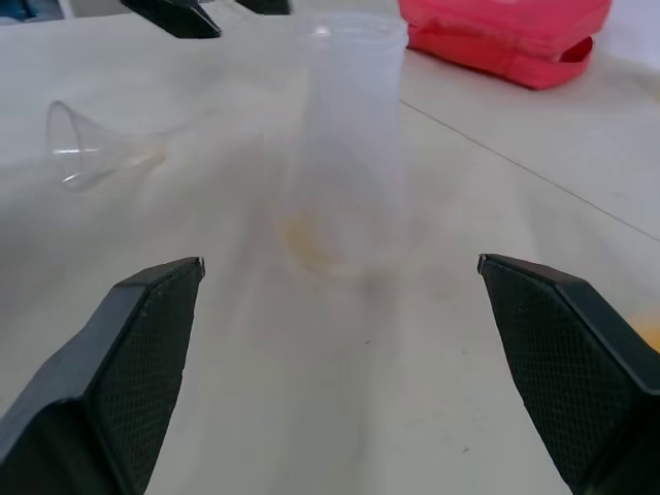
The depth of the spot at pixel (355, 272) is 10.3 in.
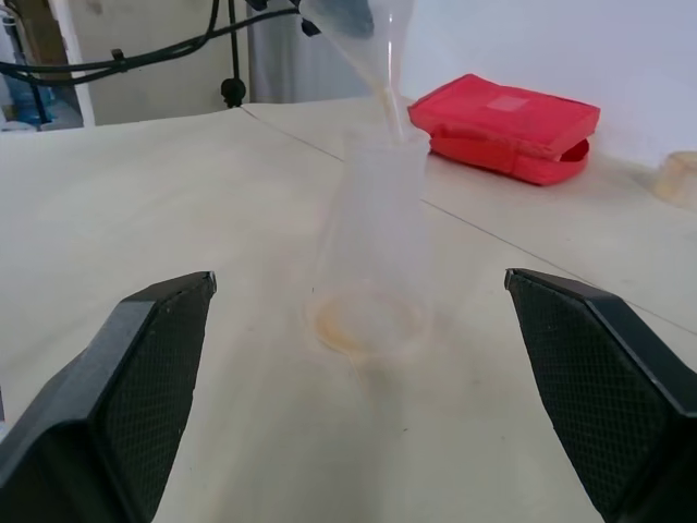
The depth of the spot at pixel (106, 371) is 2.4 in.
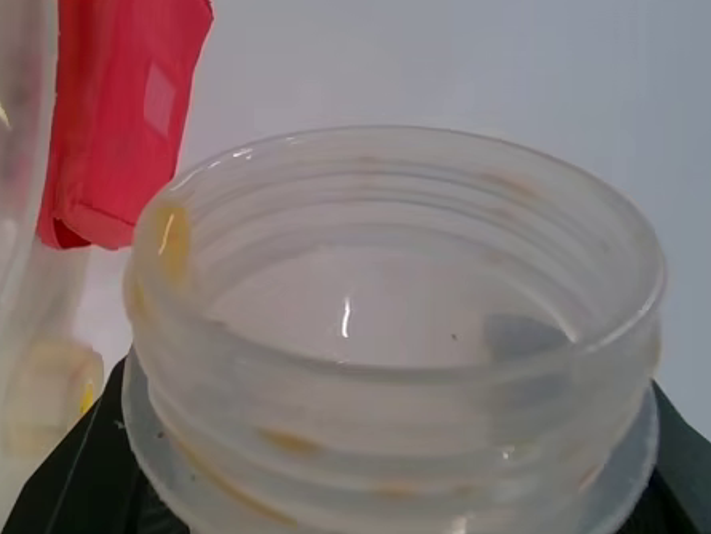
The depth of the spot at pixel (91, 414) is 2.6 in.
